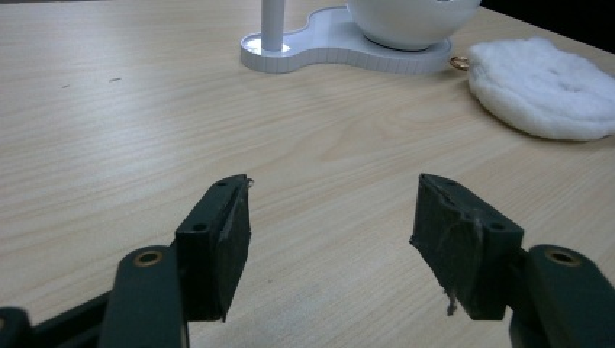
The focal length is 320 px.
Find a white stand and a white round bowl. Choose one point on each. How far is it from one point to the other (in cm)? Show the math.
White stand: at (329, 41), depth ≈ 31.5 cm
White round bowl: at (403, 25), depth ≈ 28.7 cm
Gap in the image plane ≈ 6.6 cm
Depth gap = 31.5 − 28.7 = 2.8 cm
Distance = √(gap in the image plane² + depth gap²) = √(6.6² + 2.8²) = 7.2 cm
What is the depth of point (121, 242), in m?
0.14
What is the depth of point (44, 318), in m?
0.12
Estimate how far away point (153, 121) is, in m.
0.21
